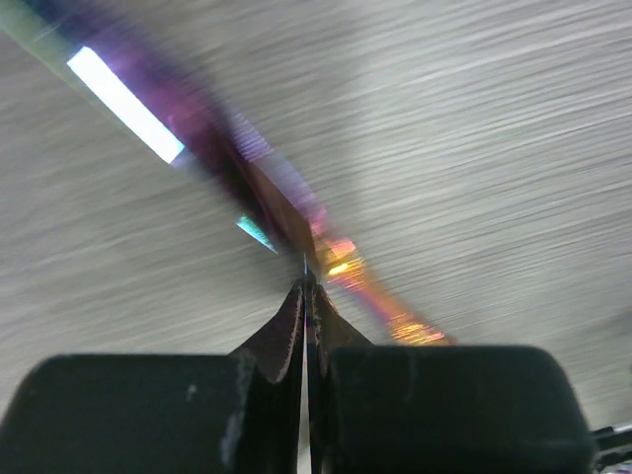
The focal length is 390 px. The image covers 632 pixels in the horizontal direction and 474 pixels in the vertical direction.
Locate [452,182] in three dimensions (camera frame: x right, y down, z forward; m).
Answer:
(0.045, -0.019, 0.129)

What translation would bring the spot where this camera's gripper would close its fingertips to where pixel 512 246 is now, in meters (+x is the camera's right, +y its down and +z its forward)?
(0.083, -0.015, 0.007)

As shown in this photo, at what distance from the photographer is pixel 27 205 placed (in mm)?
107

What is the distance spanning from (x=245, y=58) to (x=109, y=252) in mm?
75

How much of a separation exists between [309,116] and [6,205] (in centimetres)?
8.7

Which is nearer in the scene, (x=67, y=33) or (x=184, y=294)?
(x=67, y=33)

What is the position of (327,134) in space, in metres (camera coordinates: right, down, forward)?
(0.003, -0.029, 0.110)

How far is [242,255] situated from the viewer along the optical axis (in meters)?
0.134

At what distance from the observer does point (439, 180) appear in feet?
0.418

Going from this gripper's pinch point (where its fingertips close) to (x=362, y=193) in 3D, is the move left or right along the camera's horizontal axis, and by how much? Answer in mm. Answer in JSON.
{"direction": "right", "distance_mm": 18}

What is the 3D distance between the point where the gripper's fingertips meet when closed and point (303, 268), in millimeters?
11

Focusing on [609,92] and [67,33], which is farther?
[609,92]

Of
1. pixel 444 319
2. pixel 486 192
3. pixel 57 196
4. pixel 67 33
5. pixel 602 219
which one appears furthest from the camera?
pixel 444 319

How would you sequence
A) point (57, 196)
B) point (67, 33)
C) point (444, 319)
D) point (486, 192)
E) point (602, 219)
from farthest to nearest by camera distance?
point (444, 319) > point (602, 219) > point (486, 192) > point (57, 196) > point (67, 33)

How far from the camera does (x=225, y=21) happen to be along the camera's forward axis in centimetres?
8.7

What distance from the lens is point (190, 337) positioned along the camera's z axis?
0.158m

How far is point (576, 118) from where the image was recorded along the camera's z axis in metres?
0.121

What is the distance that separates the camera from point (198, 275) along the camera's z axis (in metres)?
0.136

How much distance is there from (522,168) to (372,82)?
0.064 meters

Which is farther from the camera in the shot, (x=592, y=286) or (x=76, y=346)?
(x=592, y=286)

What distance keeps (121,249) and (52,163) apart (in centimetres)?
3.3

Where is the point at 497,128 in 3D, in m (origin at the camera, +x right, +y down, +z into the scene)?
(0.055, -0.034, 0.118)

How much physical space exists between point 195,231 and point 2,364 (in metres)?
0.101

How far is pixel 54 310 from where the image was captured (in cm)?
13.5

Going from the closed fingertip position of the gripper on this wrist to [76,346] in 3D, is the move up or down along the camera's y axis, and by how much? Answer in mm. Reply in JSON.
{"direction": "down", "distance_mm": 23}

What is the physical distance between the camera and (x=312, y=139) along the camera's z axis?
110mm

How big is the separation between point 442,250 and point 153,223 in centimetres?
10.4
